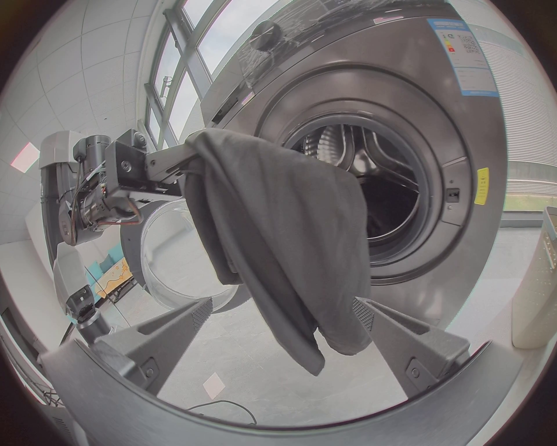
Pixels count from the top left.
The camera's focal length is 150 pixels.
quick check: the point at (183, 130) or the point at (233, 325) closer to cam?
The point at (233, 325).
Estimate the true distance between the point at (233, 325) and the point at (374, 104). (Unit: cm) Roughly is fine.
~90 cm.
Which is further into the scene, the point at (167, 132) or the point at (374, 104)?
The point at (167, 132).
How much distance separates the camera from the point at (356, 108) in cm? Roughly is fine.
~17 cm.
